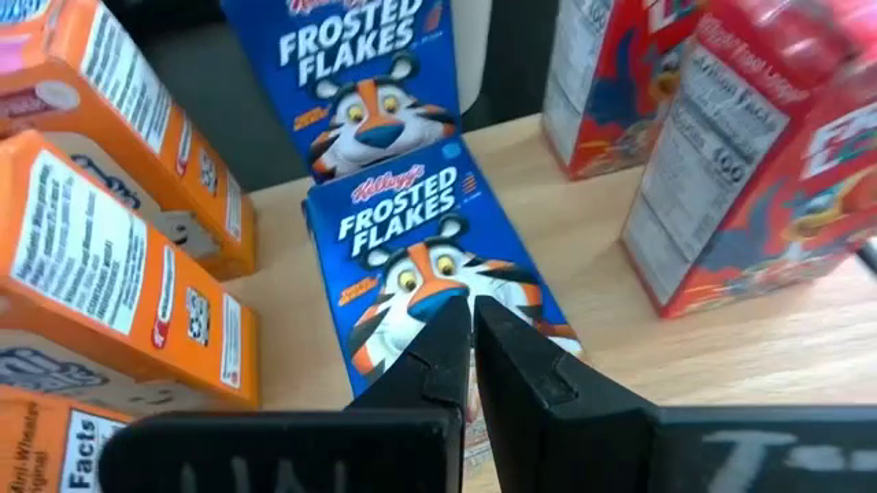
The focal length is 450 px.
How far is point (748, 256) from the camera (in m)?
0.147
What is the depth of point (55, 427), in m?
0.077
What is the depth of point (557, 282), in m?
0.197
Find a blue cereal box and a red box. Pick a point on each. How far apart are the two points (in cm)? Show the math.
Blue cereal box: pixel (351, 56), depth ≈ 16.1 cm
Red box: pixel (754, 214), depth ≈ 12.5 cm
Difference across the image ≈ 13.4 cm
Depth difference = 16.1 − 12.5 = 3.6 cm
Straight-line distance = √(difference across the image² + depth difference²) = √(13.4² + 3.6²) = 13.9 cm
